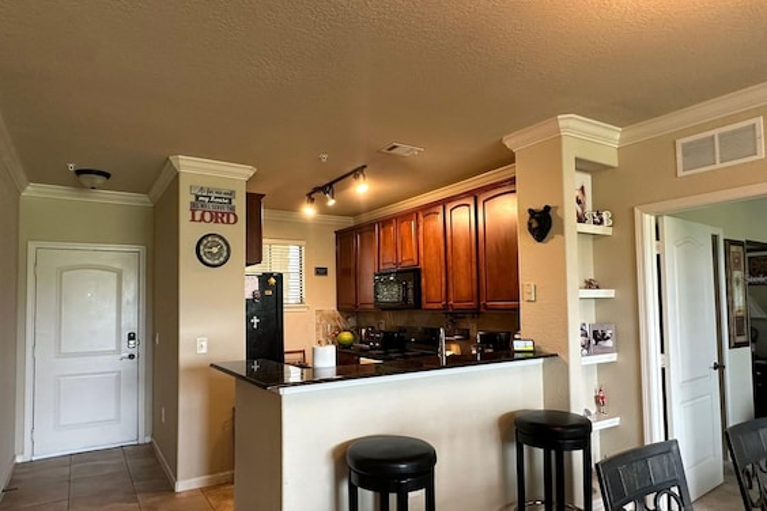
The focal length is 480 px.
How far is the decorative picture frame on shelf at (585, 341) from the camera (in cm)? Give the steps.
Edges: (584, 322), (586, 355)
Real size ≈ 21.9 cm
Size in pixels = sqrt((586 - 584)^2 + (355 - 322)^2) = 33 px
Distance = focal length * real size / size in pixels = 480 * 21.9 / 33 = 318.5 cm
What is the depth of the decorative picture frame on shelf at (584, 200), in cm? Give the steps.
Edges: (583, 171), (584, 223)
Real size ≈ 35.8 cm
Size in pixels = sqrt((584 - 583)^2 + (223 - 171)^2) = 52 px
Distance = focal length * real size / size in pixels = 480 * 35.8 / 52 = 330.5 cm
